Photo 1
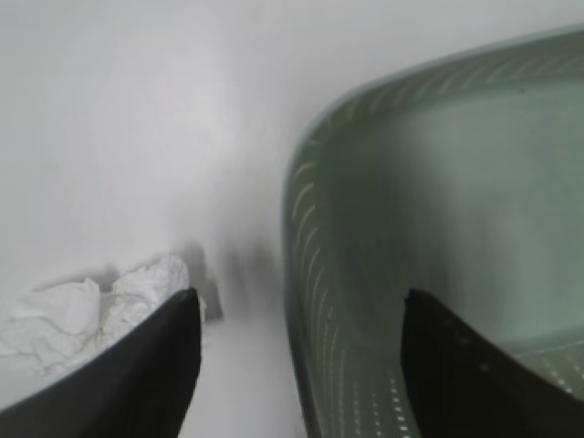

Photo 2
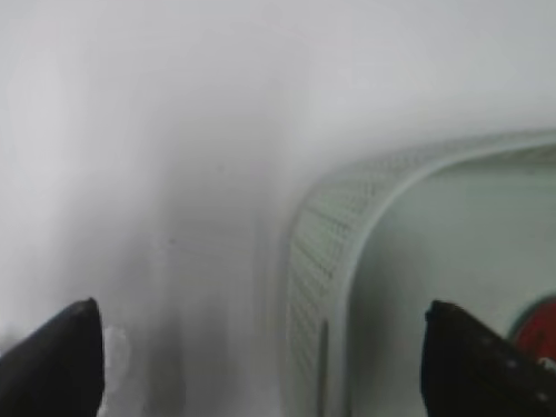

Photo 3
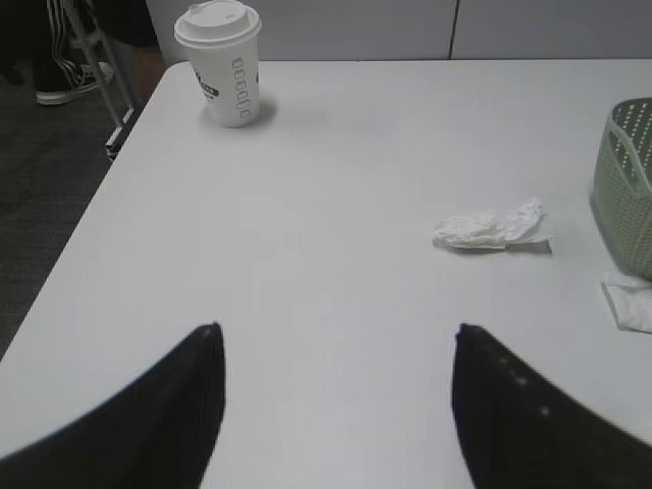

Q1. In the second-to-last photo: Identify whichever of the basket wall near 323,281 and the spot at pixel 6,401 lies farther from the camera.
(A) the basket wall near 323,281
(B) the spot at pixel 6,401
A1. (A) the basket wall near 323,281

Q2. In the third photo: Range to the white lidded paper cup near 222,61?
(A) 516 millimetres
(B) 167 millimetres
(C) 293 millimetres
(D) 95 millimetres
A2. (A) 516 millimetres

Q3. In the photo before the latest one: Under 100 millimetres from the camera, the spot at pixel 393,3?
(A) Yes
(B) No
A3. (B) No

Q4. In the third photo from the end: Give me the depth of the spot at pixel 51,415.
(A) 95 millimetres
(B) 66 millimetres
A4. (B) 66 millimetres

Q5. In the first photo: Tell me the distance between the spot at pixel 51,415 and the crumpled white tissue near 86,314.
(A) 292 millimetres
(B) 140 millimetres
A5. (B) 140 millimetres

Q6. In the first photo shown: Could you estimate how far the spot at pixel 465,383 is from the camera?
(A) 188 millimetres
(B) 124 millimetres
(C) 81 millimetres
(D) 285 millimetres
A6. (C) 81 millimetres

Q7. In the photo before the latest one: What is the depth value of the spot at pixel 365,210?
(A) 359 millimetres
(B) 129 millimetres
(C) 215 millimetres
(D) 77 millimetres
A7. (C) 215 millimetres

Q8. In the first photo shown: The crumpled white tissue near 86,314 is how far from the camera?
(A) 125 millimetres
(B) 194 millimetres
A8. (B) 194 millimetres

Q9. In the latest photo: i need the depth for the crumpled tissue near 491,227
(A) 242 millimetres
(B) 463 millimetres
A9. (B) 463 millimetres

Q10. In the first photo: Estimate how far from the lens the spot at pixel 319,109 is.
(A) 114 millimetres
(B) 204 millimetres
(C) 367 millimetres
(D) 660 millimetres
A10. (B) 204 millimetres

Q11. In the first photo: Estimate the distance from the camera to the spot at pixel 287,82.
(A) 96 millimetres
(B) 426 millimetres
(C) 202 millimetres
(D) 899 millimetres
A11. (C) 202 millimetres

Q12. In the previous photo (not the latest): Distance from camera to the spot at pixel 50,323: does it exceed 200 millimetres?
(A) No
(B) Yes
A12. (A) No

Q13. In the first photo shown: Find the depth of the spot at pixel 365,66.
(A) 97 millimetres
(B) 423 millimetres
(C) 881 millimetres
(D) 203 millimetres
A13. (D) 203 millimetres

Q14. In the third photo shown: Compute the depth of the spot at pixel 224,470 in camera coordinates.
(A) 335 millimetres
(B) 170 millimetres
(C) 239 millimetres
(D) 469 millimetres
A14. (A) 335 millimetres

